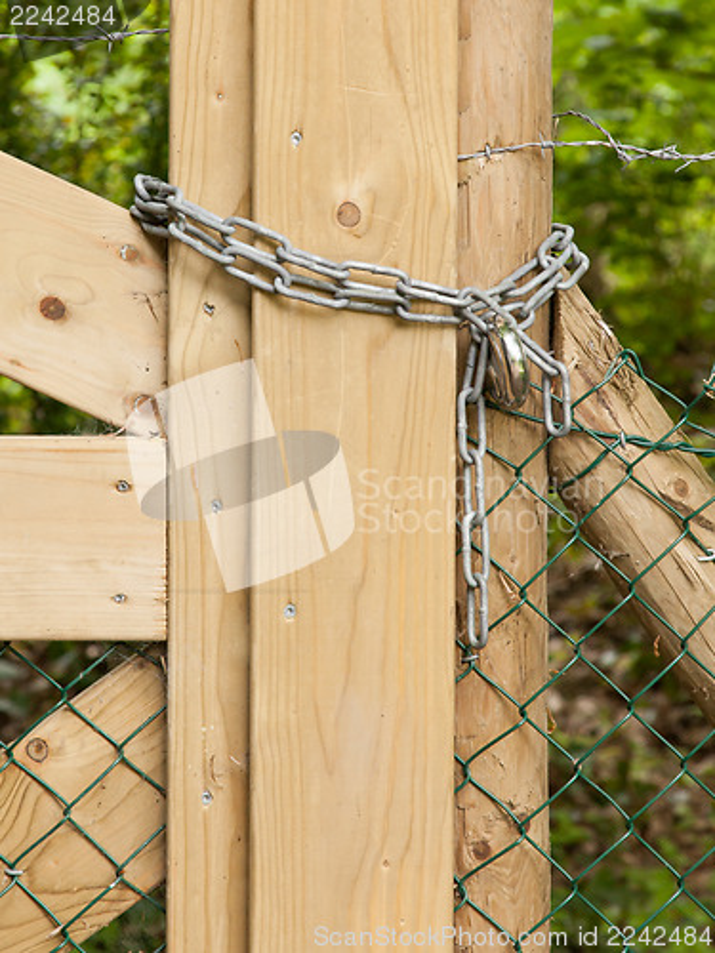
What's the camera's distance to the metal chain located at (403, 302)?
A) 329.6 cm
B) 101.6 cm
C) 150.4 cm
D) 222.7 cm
B
